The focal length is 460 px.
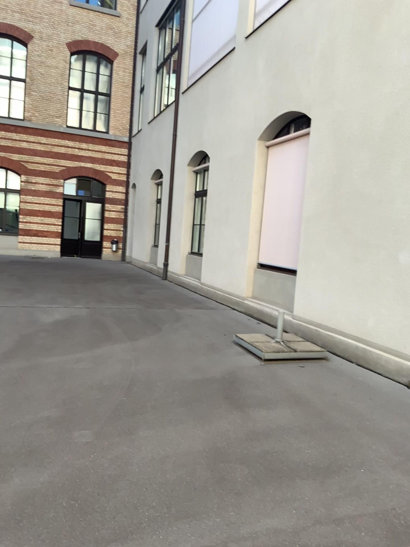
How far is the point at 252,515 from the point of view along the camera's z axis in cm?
235

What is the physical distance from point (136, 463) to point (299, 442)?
1.16 meters

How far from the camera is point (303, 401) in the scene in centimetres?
402

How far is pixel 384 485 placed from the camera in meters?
2.72

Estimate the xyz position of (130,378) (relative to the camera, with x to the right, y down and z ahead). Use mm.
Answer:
(-714, 1003, 4328)

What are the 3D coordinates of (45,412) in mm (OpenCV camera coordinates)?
(-1218, 1062, 3467)

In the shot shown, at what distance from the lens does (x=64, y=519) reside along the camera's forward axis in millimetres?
2229

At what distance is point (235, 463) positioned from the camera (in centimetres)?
285

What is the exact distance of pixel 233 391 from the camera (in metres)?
4.16

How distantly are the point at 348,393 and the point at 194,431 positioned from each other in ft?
5.79

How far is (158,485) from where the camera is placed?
256 centimetres

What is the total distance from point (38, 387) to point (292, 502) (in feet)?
8.02

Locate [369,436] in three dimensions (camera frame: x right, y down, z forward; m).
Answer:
(1.21, 1.21, 3.39)

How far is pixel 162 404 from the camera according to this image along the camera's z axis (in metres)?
3.76

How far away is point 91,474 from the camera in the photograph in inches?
103
